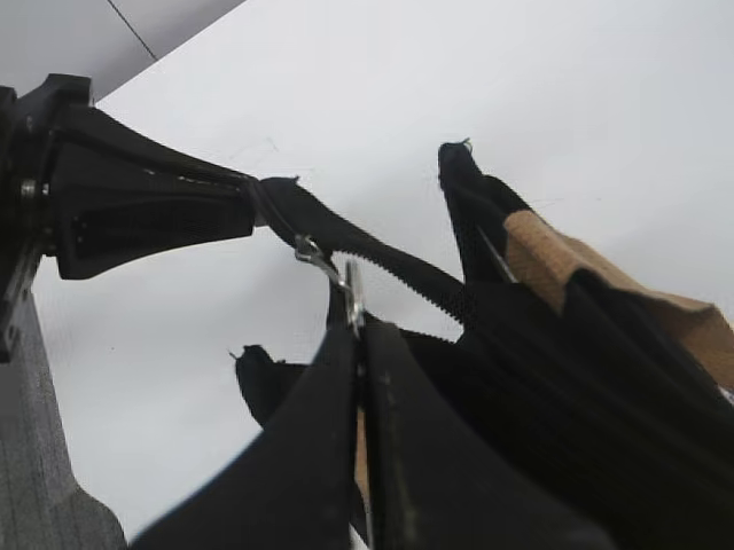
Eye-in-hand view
please estimate depth for the point at (256, 20)
0.583 m

Compute the norm of the vector from the point at (256, 20) to the point at (301, 284).
0.328 m

Please report the distance between the lens and the point at (523, 430).
0.140 m

What is the Euclidean distance between the point at (302, 62) and the point at (438, 480)?
0.504 m

the point at (610, 138) vs the point at (649, 529), which is further away
the point at (610, 138)

Between the point at (302, 62) and the point at (438, 480), which is further from where the shot was taken?
the point at (302, 62)

Let me check the distance from the point at (649, 529) to the point at (610, 138).
0.302 m

